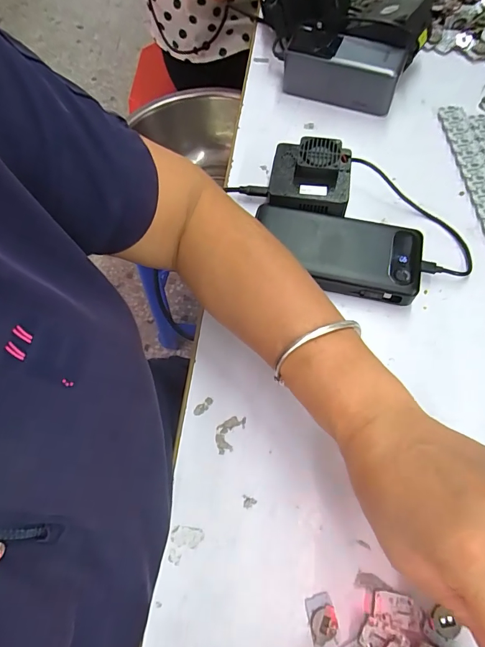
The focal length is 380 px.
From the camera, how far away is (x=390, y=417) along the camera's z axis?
209 millimetres

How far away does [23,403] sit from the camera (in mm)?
175

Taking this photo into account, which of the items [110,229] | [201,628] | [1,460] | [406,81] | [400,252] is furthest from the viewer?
[406,81]

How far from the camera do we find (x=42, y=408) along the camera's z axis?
181 mm

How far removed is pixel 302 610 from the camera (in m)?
0.25

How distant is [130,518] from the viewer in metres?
0.23

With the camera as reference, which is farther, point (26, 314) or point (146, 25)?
point (146, 25)

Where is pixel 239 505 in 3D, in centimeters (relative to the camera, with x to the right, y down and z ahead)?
(-0.2, 13.5, 28.4)

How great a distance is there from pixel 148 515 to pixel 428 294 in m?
0.29

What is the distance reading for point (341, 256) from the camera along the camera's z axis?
1.122 ft

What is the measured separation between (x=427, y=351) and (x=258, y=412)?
0.16 metres

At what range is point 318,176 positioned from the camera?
36.6 centimetres

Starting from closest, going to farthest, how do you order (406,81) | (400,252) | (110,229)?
1. (110,229)
2. (400,252)
3. (406,81)

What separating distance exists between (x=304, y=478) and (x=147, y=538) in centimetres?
11.8

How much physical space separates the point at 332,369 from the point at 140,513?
14.8 cm

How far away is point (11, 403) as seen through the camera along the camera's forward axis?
0.563ft

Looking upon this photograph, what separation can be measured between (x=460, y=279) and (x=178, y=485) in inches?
12.05

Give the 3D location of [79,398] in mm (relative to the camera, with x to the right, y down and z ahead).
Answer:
(-81, 38, 194)

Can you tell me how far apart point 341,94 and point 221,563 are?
49.4cm

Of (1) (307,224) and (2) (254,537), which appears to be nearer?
(2) (254,537)

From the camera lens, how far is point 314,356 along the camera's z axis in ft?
0.76

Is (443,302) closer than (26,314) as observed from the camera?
No

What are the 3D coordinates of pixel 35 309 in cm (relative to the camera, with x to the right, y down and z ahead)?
(-9.5, -0.6, 18.1)
